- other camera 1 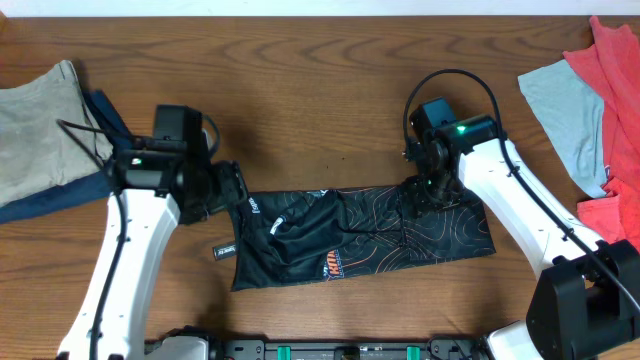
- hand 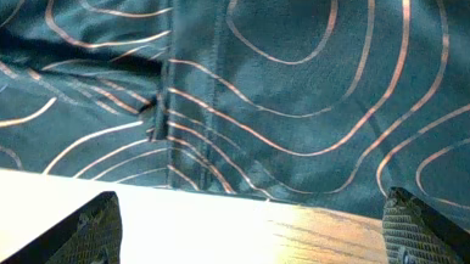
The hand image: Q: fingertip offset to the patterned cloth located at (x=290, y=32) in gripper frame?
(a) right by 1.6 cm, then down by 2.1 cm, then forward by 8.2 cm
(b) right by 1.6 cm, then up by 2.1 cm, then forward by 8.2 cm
(b) right by 1.6 cm, then up by 2.1 cm, then forward by 8.2 cm
